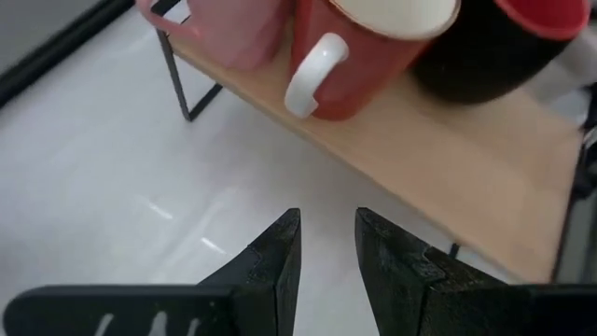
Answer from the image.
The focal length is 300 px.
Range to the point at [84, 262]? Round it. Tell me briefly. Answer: 33 cm or so.
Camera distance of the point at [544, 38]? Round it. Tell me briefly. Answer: About 21 cm.
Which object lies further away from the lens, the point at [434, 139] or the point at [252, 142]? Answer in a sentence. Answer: The point at [252, 142] is the farther one.
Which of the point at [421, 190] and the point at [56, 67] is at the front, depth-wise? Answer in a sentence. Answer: The point at [421, 190] is in front.
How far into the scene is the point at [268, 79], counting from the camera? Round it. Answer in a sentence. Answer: I'd say 27 cm.
